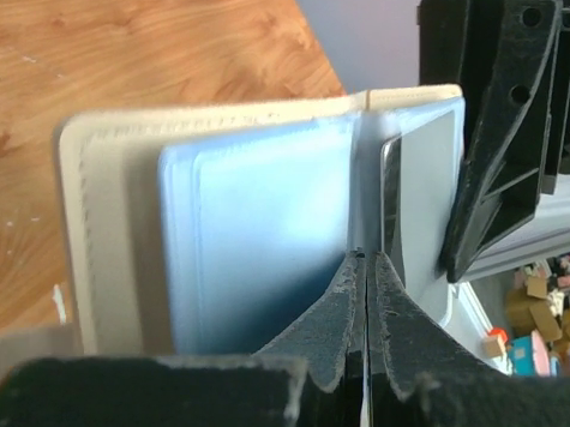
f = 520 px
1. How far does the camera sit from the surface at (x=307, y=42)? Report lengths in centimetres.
70.7
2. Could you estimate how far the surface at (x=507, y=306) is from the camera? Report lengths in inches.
162.0
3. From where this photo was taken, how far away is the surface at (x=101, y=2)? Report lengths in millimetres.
421
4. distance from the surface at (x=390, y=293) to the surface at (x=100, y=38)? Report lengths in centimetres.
37.0
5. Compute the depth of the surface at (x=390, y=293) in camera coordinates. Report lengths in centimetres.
10.5
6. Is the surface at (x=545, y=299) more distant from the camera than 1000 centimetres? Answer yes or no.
no
